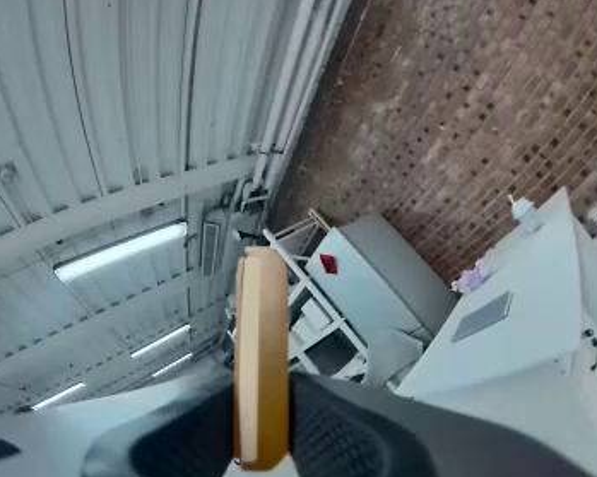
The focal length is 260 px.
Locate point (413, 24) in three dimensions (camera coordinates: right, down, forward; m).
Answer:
(0.812, -1.434, 1.410)

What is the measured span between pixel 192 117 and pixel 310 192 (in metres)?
1.385

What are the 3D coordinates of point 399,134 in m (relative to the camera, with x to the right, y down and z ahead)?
(0.770, -0.781, 1.838)

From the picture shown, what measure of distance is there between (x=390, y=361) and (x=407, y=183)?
1.306 meters

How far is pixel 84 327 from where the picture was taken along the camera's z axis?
2856 millimetres

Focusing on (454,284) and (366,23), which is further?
(366,23)

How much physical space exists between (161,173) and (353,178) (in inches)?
70.47

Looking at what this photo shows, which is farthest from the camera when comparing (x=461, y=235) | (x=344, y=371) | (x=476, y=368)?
(x=344, y=371)

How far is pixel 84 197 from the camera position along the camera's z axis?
5.713 ft

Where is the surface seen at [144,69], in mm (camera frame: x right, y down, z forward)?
(-1037, -1195, 1413)

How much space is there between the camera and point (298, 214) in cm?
299.4

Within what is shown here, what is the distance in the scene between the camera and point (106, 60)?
1.184 metres

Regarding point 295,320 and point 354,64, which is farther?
point 295,320

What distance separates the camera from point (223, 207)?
10.210ft

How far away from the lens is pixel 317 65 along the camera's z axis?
187.8cm

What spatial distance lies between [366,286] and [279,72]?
2.068 meters

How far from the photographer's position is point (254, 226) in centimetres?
338.1

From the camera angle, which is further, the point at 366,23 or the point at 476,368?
the point at 366,23

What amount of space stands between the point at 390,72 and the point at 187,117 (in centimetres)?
164.4

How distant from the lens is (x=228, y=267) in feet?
13.077

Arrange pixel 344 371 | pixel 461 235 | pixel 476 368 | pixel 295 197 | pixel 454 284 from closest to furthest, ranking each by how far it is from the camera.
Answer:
pixel 476 368
pixel 454 284
pixel 461 235
pixel 344 371
pixel 295 197

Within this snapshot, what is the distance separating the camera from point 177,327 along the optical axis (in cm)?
450.6

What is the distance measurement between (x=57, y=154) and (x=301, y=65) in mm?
1981
